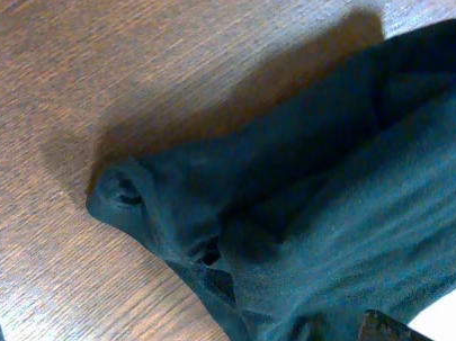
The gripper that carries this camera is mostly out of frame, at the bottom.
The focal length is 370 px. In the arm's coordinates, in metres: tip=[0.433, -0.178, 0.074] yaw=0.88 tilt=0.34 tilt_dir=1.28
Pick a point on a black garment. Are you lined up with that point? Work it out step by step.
Black garment: pixel (325, 216)
Going straight down, the gripper lands at: (129, 227)
Offset right in the image ~ 0.070 m
Offset up in the image ~ 0.013 m
Image right, in the arm's axes = (cos(yaw), sin(yaw)) = (cos(0.88), sin(0.88)) = (0.637, 0.771)
Image up, in the arm's axes = (-sin(yaw), cos(yaw)) = (-0.771, 0.637)
Move = offset right * image right + offset up * image up = 0.070 * (0.637, 0.771) + 0.013 * (-0.771, 0.637) = (0.035, 0.062) m
New position = tip + move = (0.433, -0.178) + (0.035, 0.062) = (0.468, -0.116) m
Distance to move = sqrt(0.035**2 + 0.062**2) = 0.071 m
Lined up (within 0.02 m)? 0.071 >= 0.02, so no
